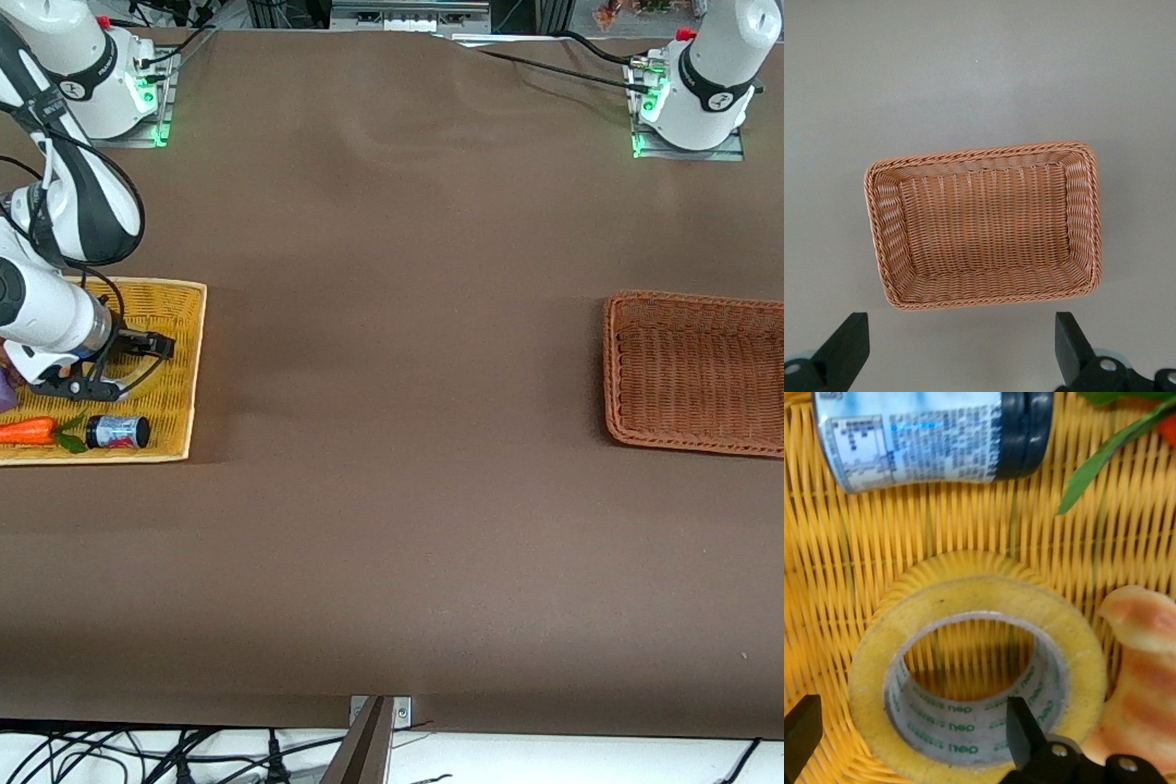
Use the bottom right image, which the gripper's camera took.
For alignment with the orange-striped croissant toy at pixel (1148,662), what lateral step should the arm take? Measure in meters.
Roughly 0.114m right.
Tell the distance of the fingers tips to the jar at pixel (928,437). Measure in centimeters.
Looks like 12.5cm.
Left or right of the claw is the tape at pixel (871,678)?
The tape at pixel (871,678)? left.
